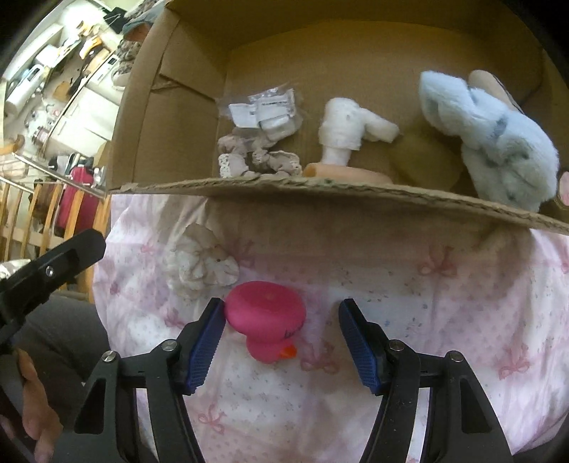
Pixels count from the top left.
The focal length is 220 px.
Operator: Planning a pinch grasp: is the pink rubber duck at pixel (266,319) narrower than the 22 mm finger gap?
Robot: No.
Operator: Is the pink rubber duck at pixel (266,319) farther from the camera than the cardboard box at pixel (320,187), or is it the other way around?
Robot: Comparing the cardboard box at pixel (320,187) and the pink rubber duck at pixel (266,319), the more distant object is the pink rubber duck.
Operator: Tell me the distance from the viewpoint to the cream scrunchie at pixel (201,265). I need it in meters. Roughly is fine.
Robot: The camera is separated from the cream scrunchie at pixel (201,265) by 0.14 m.
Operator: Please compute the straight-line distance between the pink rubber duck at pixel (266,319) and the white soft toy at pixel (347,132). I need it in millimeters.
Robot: The distance of the pink rubber duck at pixel (266,319) from the white soft toy at pixel (347,132) is about 110 mm.
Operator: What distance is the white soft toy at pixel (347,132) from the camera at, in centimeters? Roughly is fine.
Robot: The white soft toy at pixel (347,132) appears at a camera distance of 11 cm.
